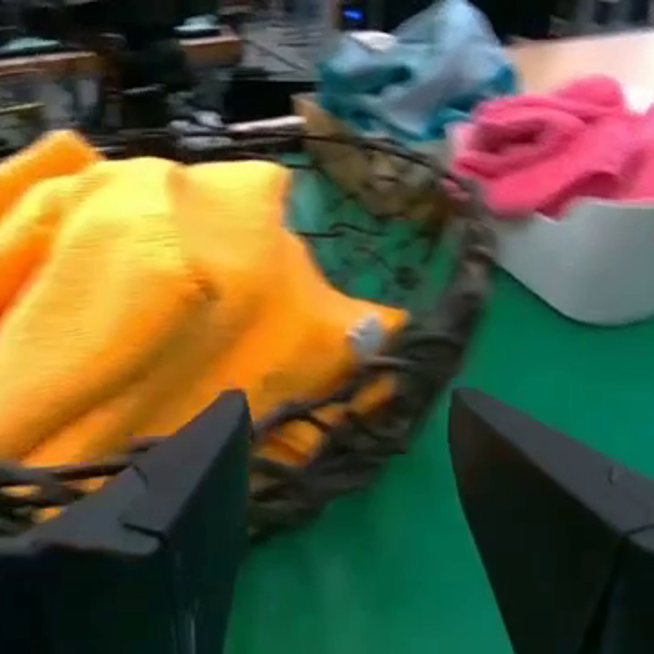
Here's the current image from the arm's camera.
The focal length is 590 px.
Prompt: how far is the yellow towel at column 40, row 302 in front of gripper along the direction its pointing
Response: 105mm

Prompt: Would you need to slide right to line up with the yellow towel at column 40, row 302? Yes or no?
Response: No

